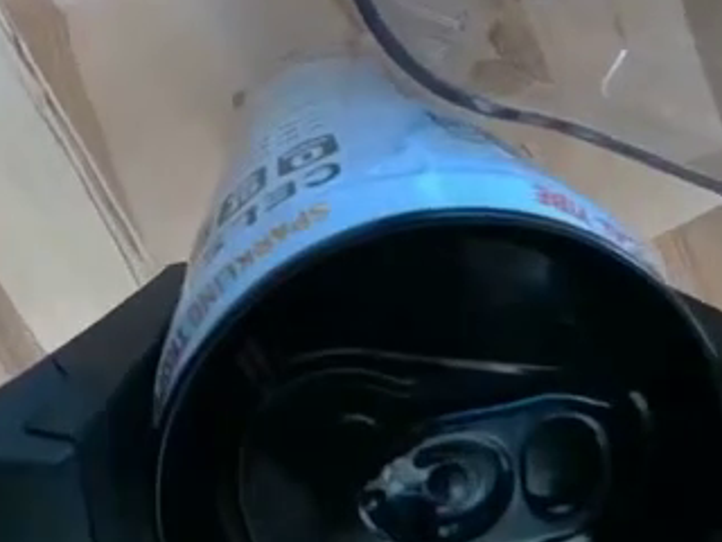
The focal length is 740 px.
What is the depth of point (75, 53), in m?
0.203
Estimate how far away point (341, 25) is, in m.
0.209
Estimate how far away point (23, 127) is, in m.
0.207
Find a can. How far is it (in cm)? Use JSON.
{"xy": [436, 335], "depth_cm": 6.7}
